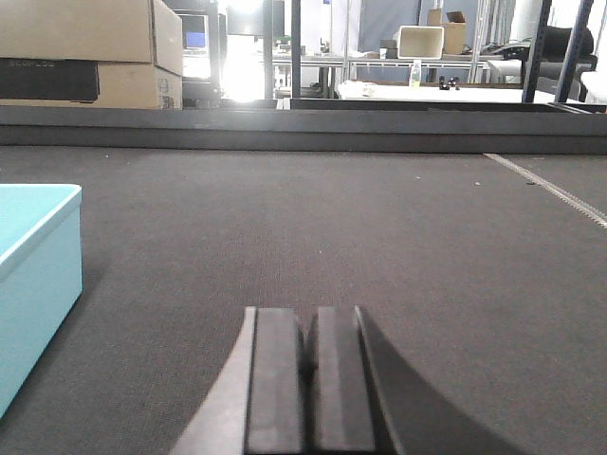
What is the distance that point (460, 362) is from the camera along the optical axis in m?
0.359

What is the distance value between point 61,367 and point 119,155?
1.977 ft

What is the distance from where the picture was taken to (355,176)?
0.796m

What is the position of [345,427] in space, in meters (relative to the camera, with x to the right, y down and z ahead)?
(0.007, 0.035, 0.078)

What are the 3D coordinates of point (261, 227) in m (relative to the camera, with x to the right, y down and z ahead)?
(-0.053, 0.016, 0.590)

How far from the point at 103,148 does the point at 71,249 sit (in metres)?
0.585

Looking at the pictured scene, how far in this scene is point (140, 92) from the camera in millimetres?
929

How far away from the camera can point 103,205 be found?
647 mm

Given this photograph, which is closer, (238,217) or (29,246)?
(29,246)

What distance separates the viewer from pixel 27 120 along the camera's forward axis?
0.907 meters

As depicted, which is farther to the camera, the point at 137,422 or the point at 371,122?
the point at 371,122

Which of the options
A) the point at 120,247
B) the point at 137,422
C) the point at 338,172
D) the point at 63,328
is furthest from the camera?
the point at 338,172

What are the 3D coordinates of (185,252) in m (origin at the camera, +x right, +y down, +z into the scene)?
(-0.130, 0.042, 0.519)

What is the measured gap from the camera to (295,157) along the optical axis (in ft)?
2.946

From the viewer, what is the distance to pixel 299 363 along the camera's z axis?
92 millimetres

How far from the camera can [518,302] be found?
0.439 metres

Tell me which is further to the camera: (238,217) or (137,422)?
(238,217)

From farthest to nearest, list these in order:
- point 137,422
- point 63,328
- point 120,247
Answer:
point 120,247 → point 63,328 → point 137,422

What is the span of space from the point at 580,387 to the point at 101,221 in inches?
20.92

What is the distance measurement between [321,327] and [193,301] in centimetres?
34.4

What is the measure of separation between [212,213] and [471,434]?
57.5 centimetres

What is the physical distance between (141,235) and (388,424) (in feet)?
1.729

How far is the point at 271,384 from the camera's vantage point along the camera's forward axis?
0.283ft
